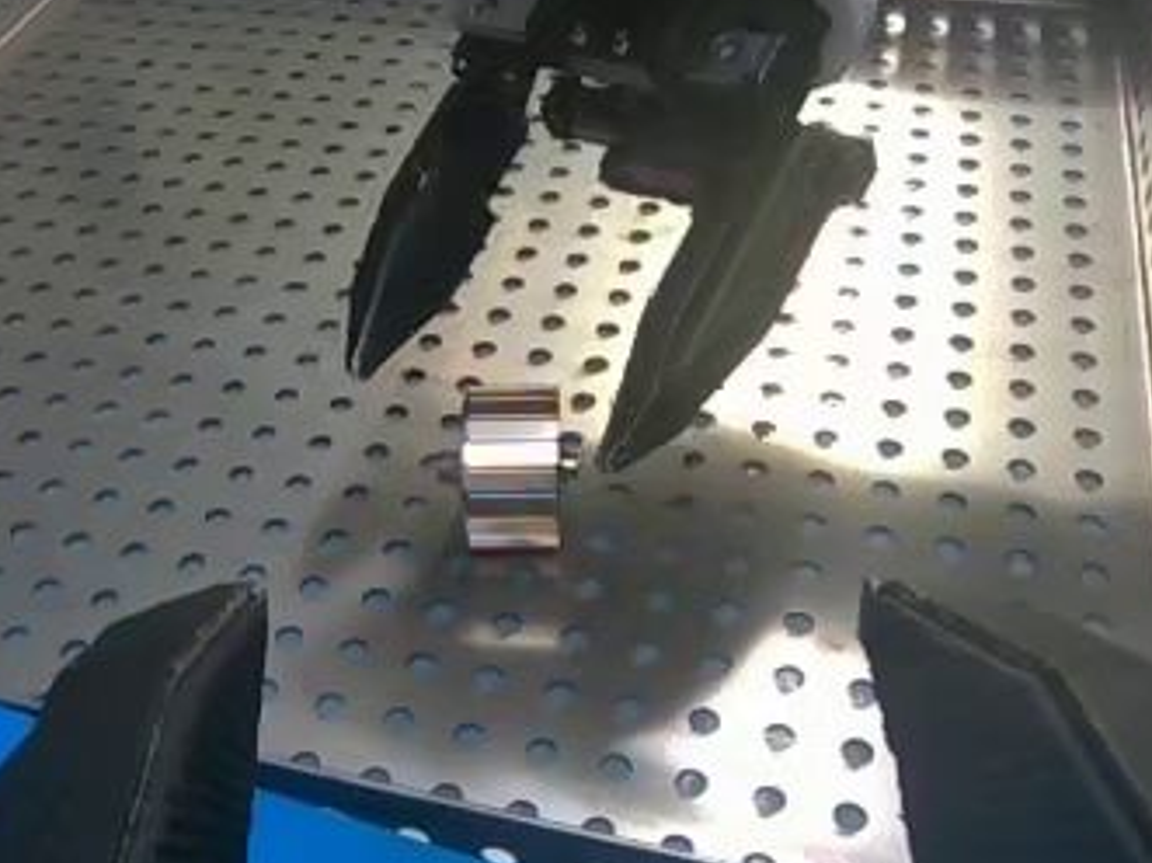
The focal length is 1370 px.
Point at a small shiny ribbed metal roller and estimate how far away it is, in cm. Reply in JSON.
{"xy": [520, 464], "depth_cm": 29.0}
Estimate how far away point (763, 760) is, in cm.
25.9
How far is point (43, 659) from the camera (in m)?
0.29
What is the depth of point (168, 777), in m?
0.08
